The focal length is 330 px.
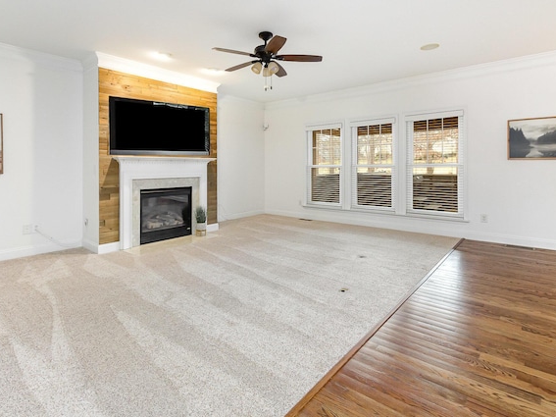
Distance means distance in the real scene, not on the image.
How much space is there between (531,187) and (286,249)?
3834 millimetres

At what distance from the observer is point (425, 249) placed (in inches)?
193

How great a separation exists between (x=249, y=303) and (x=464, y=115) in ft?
16.1

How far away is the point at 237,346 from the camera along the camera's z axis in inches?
89.4

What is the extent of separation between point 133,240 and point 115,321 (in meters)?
2.66

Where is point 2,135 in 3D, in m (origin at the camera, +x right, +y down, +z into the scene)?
(-3.67, -0.97, 4.27)

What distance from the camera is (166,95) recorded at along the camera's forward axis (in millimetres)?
5482

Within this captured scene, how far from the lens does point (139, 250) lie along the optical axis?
4.87 metres

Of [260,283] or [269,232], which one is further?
[269,232]

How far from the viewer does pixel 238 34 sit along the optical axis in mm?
4022

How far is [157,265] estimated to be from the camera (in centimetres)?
411

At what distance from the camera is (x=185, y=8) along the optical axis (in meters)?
3.35

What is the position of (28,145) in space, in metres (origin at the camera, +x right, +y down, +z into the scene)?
(-3.50, -0.88, 4.52)

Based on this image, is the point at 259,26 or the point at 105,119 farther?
the point at 105,119

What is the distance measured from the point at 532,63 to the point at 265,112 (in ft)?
17.5

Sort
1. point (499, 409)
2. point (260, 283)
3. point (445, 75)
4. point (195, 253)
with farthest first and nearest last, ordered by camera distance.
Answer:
point (445, 75) → point (195, 253) → point (260, 283) → point (499, 409)

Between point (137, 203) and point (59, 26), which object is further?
point (137, 203)

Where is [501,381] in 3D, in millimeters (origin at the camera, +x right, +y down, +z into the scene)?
(1298, 1004, 1925)

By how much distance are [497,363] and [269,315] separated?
63.4 inches

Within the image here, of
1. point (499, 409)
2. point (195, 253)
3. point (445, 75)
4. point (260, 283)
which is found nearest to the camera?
point (499, 409)

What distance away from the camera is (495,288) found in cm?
337

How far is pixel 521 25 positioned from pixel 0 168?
21.9 feet

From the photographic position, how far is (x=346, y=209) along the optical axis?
7094mm
